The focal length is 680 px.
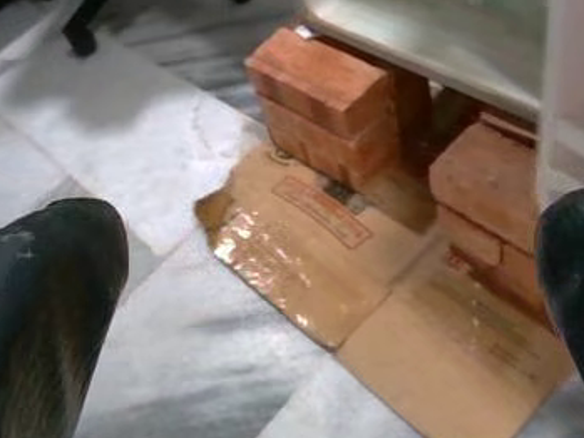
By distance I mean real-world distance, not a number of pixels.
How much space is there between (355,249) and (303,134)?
198 mm

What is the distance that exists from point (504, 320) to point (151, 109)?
778 millimetres

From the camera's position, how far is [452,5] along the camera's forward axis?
0.885m

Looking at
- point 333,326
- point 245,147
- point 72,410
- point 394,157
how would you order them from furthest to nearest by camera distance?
point 245,147
point 394,157
point 333,326
point 72,410

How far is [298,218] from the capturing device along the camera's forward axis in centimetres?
106.0

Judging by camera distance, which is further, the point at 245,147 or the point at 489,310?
the point at 245,147

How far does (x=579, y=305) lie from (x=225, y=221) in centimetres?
101.1

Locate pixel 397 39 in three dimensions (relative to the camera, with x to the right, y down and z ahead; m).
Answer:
(0.140, -0.240, 0.892)

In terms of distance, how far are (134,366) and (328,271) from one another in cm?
31.5

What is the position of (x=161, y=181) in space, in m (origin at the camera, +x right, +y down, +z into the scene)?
(-0.231, -0.067, 1.195)

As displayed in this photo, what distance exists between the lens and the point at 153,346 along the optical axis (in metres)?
1.002

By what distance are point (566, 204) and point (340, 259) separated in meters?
0.905

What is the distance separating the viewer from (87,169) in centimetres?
126.4

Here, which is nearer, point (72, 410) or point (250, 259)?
point (72, 410)

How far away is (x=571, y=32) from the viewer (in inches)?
19.43

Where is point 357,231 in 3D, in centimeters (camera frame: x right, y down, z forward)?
(9.8, 1.9, 102.0)

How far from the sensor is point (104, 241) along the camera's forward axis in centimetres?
9.4

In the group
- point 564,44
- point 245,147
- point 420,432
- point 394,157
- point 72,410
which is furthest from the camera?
point 245,147

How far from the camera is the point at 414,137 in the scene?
41.95 inches

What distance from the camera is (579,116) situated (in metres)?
0.572

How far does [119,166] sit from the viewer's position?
1.246m

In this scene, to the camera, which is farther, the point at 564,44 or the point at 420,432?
the point at 420,432
